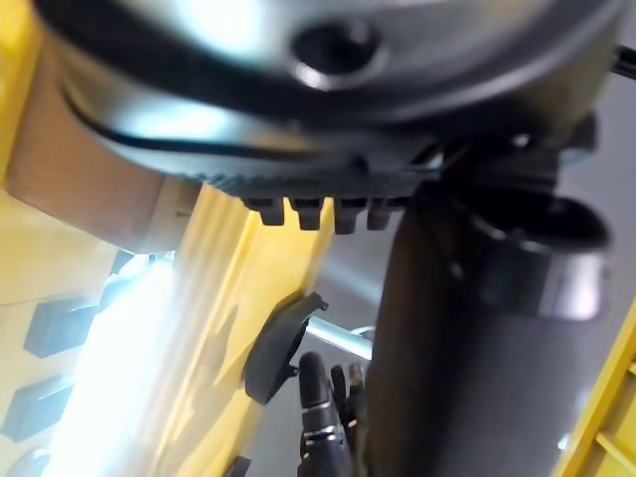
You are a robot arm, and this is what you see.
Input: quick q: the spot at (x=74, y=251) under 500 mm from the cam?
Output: no
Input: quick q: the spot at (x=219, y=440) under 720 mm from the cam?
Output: yes
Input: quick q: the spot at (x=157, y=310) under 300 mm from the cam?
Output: yes
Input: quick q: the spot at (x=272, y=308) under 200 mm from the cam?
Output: no
